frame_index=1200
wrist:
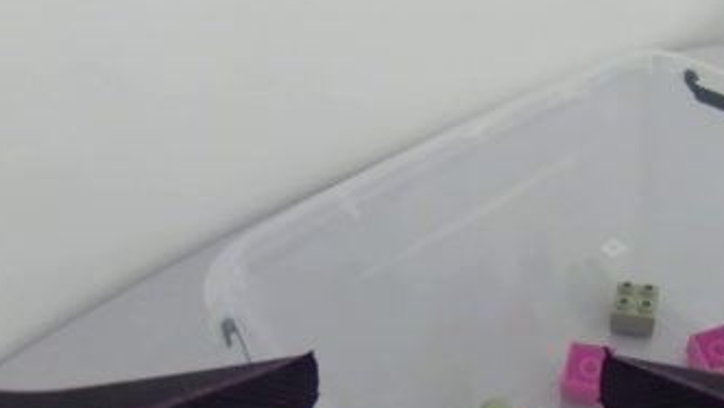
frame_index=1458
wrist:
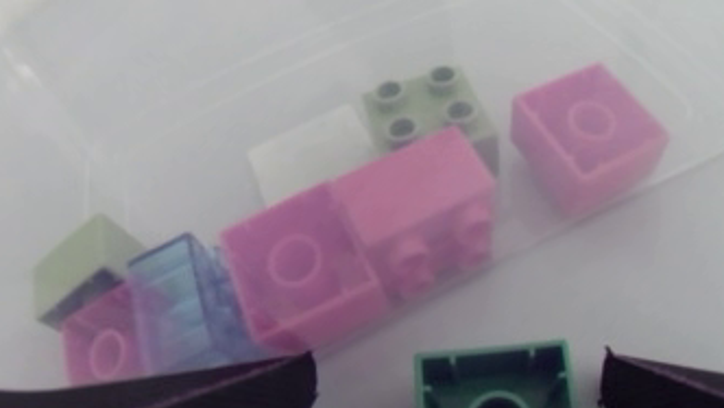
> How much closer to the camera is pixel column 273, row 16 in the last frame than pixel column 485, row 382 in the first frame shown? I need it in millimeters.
76
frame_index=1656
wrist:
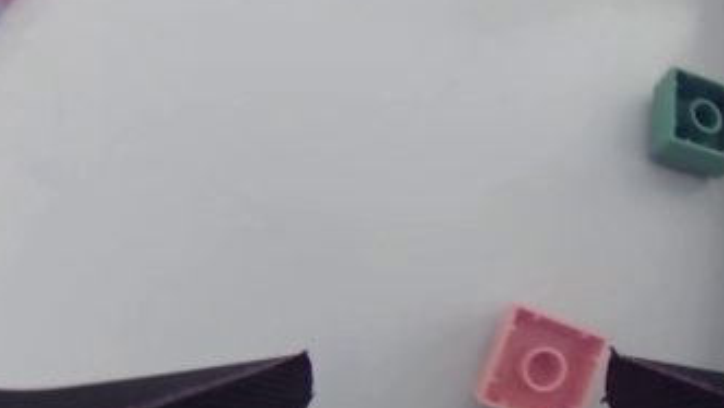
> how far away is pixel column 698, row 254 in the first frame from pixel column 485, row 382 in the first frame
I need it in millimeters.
173
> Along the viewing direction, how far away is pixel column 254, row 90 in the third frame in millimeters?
193
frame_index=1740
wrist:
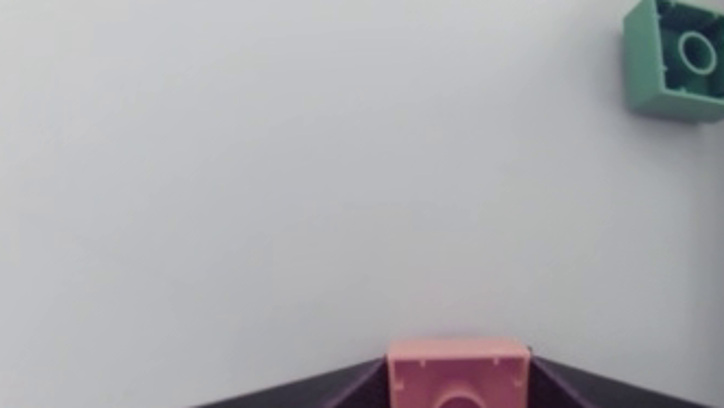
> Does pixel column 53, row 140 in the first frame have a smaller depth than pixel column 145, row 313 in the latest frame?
No
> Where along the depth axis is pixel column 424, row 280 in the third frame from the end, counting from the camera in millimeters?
120
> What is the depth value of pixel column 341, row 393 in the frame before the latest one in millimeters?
158
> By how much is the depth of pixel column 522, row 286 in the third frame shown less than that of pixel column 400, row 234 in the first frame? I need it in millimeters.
68
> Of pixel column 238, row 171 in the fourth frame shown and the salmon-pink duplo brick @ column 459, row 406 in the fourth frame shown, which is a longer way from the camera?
pixel column 238, row 171 in the fourth frame shown
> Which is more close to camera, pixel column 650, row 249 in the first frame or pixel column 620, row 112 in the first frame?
pixel column 620, row 112 in the first frame
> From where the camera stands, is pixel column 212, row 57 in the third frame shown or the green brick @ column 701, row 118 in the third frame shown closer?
green brick @ column 701, row 118 in the third frame shown
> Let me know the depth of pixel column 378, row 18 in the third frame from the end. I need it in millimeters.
205
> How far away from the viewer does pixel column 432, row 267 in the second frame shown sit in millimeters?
119
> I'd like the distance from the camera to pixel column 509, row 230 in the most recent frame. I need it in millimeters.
129
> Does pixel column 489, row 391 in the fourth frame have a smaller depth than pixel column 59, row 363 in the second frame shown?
Yes
